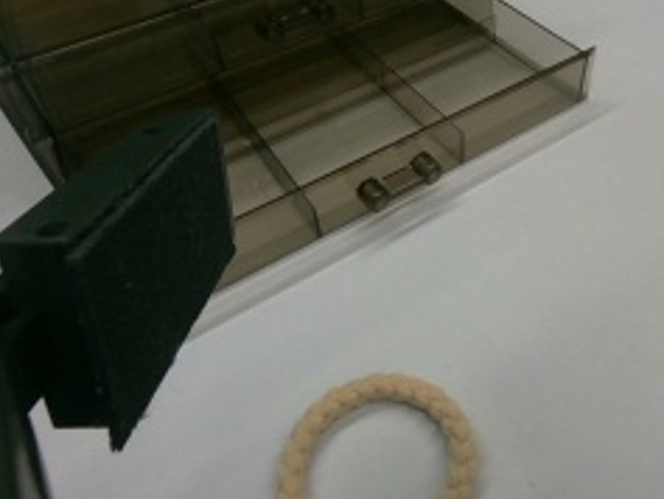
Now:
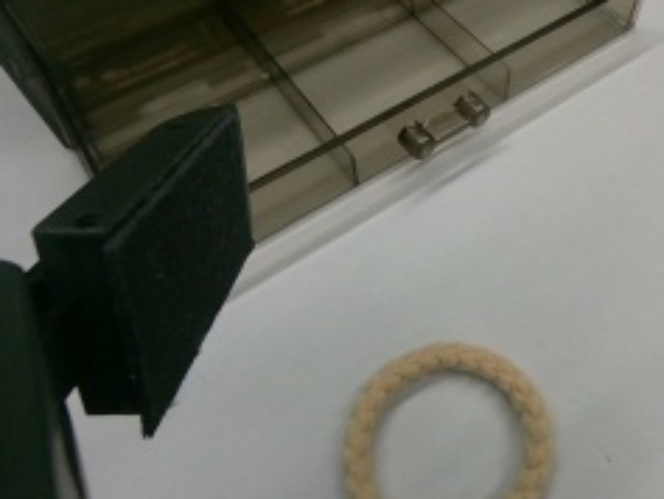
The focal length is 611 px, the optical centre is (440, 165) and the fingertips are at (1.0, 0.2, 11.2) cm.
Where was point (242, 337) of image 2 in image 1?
[201, 369]
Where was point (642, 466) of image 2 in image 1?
[563, 491]
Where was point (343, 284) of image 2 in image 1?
[298, 323]
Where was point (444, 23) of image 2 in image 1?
[409, 96]
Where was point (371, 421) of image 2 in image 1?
[308, 443]
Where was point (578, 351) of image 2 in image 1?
[510, 383]
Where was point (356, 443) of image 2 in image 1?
[291, 462]
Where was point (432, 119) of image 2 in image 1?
[389, 174]
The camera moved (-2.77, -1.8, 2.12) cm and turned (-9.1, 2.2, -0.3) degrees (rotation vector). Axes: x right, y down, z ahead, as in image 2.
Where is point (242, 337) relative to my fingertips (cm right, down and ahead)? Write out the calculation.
In image 1: (201, 369)
Lens distortion: small
Corrected for the turn = (201, 369) rotated by (9.1, -2.2, 0.3) degrees = (183, 267)
Parallax in y = 267 - 337 = -70 px
Pixels from centre = 267 - 165 = 102 px
Depth = (focal length · move down - pixels from centre · move ahead) / parallax = (611 · (-1.8) - 102 · 2.12) / (-70) = (-1099.8 - 216.24) / (-70) = -1316.04 / (-70) = 18.8 cm
Right of the camera = (x - centre x) · depth / focal length = (242 - 440) · 18.8 / 611 = -6.1 cm
Down from the camera = (y - centre y) · depth / focal length = (337 - 165) · 18.8 / 611 = 5.3 cm
Offset = (right, down, depth) - fingertips = (-6.1, 5.3, 18.8) - (1.0, 0.2, 11.2) = (-7.1, 5.1, 7.6) cm
Between the fingers? no
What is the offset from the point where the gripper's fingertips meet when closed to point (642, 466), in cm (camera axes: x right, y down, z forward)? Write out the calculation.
In image 1: (563, 491)
Lens distortion: small
Corrected for the turn = (563, 491) rotated by (9.1, -2.2, 0.3) degrees = (530, 374)
Parallax in x = 530 - 642 = -112 px
Pixels from centre = 530 - 440 = 90 px
Depth = (focal length · move right - pixels from centre · move ahead) / parallax = (611 · (-2.77) - 90 · 2.12) / (-112) = (-1692.47 - 190.8) / (-112) = -1883.27 / (-112) = 16.8 cm
Right of the camera = (x - centre x) · depth / focal length = (642 - 440) · 16.8 / 611 = 5.6 cm
Down from the camera = (y - centre y) · depth / focal length = (466 - 165) · 16.8 / 611 = 8.3 cm
Offset = (right, down, depth) - fingertips = (5.6, 8.3, 16.8) - (1.0, 0.2, 11.2) = (4.6, 8.1, 5.6) cm
Between the fingers? no
